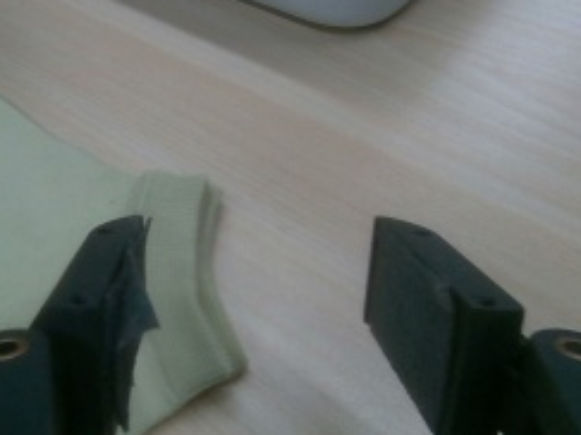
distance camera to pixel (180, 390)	5.5 inches
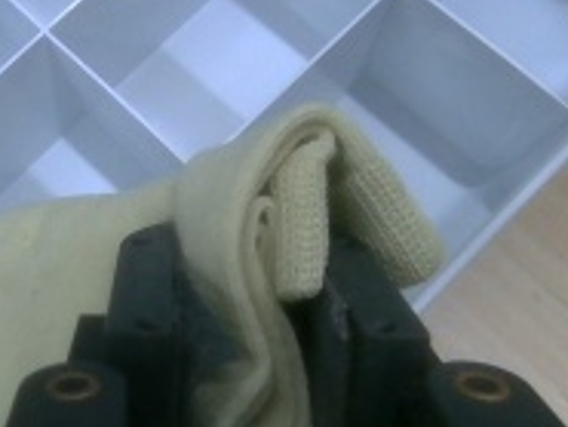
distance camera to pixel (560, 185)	9.5 inches
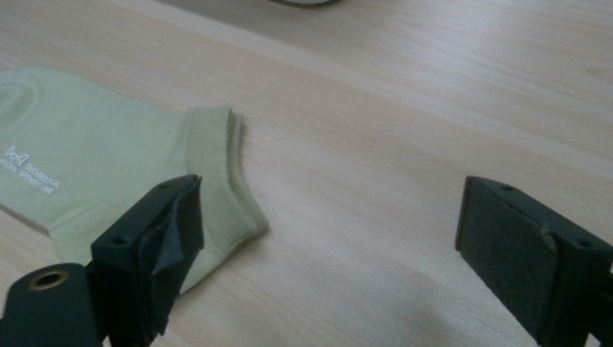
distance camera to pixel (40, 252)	5.8 inches
